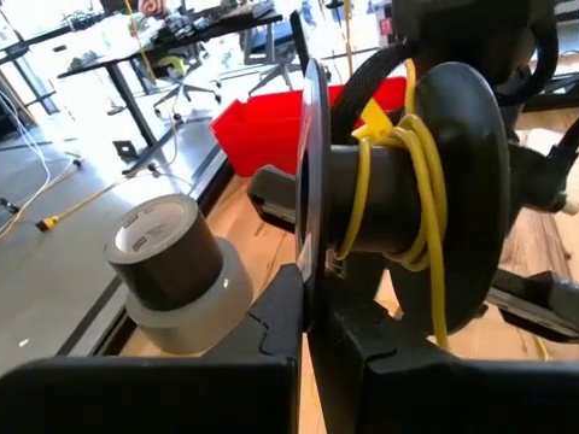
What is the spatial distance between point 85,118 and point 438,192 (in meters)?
4.479

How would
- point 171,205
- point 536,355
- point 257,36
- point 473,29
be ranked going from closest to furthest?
point 473,29, point 536,355, point 171,205, point 257,36

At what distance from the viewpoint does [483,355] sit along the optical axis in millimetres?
335

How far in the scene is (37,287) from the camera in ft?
6.572

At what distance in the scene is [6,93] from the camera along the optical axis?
11.584 ft

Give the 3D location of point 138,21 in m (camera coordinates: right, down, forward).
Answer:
(-1.061, -1.371, 2.656)

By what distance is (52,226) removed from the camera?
251.9cm

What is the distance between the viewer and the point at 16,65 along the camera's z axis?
348.0cm

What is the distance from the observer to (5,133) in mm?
3655

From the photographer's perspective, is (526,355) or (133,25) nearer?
(526,355)

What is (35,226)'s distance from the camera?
2.596m

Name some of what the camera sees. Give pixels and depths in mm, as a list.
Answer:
- spool (438, 205): 106 mm

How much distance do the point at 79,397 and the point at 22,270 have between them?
2.673 m

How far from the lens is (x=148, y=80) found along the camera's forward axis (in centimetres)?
352.9

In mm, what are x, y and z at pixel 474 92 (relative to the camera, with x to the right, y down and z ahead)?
(46, -31, 101)

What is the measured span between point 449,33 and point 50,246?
2661 mm

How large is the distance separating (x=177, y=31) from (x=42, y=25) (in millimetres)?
2376

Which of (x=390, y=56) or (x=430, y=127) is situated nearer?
(x=430, y=127)
